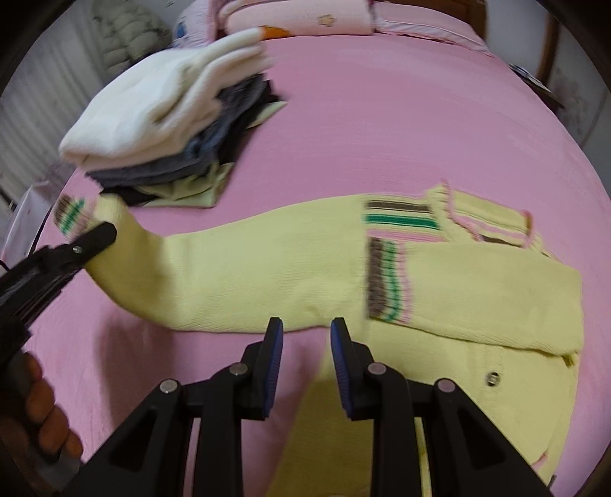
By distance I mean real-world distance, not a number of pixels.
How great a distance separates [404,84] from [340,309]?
1.542ft

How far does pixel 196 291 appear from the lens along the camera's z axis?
19.4 centimetres

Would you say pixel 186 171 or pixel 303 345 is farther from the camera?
pixel 186 171

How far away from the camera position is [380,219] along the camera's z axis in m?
0.207

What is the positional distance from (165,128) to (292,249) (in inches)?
6.92

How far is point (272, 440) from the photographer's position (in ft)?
0.471

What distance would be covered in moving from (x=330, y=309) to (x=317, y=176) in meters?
0.154

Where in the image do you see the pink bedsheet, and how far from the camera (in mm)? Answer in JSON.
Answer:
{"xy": [382, 114], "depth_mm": 297}

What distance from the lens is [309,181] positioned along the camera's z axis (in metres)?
0.251

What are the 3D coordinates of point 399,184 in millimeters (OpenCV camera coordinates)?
(101, -87, 234)

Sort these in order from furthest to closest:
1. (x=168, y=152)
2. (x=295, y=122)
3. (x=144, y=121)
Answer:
1. (x=295, y=122)
2. (x=168, y=152)
3. (x=144, y=121)

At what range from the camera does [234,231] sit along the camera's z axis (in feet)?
0.754

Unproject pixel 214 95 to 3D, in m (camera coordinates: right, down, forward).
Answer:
(-0.118, -0.213, 0.225)

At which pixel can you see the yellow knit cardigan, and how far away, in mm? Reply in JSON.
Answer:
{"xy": [477, 291], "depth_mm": 168}

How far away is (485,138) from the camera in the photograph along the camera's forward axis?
25.8cm

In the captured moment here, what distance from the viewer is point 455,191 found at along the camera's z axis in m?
0.213

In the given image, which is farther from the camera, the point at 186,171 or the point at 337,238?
the point at 186,171

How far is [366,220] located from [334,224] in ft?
0.099

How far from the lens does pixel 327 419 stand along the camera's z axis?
143 millimetres
